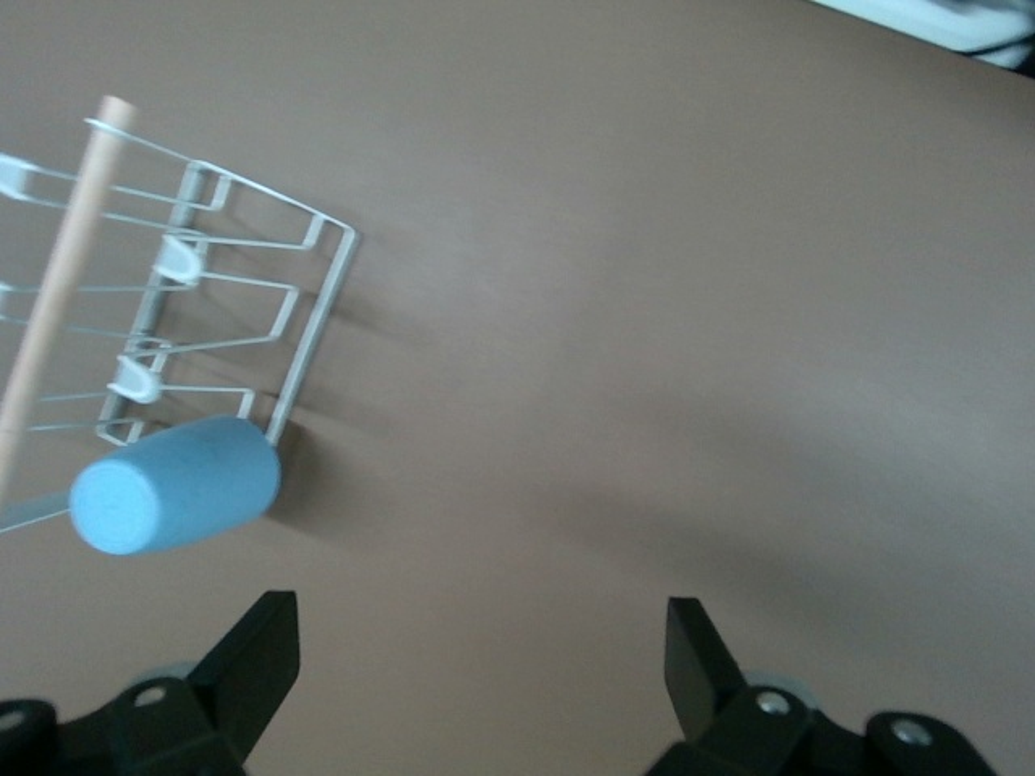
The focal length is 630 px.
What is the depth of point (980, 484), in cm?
43.4
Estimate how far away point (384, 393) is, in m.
0.47
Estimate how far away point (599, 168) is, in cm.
44.0
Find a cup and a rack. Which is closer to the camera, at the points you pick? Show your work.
Cup: pixel (177, 485), depth ≈ 34.3 cm
Rack: pixel (241, 307), depth ≈ 47.5 cm
Compare the depths: 34.3 < 47.5
Closer to the camera: cup
